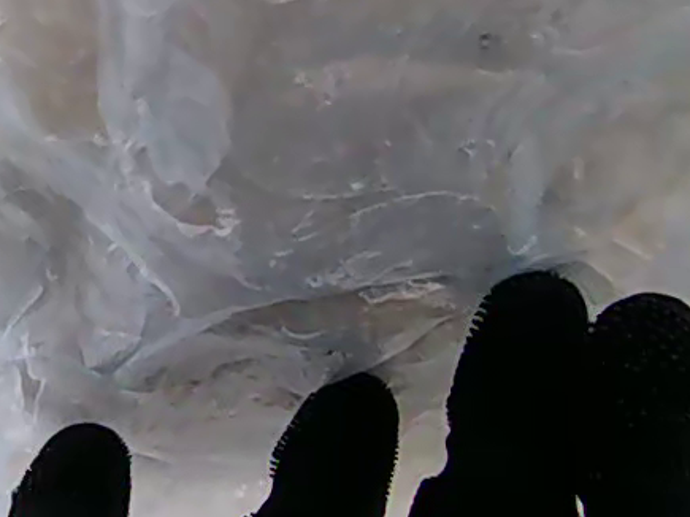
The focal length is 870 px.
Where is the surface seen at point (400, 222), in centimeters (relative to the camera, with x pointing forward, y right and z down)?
(14.1, 0.8, -0.6)

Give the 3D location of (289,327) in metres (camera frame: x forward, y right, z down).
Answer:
(0.160, -0.011, 0.013)

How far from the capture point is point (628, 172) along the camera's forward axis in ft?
0.44

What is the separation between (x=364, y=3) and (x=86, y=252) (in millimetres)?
66

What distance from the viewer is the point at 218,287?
0.15 meters

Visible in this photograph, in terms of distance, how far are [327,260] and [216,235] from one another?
0.02 metres

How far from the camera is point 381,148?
0.13 m

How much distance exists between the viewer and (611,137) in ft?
0.42

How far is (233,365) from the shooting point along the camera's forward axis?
16.7 cm

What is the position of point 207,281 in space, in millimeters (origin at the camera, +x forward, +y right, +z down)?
(150, -25, 4)

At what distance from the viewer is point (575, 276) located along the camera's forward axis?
152 millimetres

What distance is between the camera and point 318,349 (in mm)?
164

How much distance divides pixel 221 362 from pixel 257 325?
1.3 cm

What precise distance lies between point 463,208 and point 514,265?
0.053 ft

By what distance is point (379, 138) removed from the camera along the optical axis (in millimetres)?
128

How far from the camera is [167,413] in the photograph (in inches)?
7.03
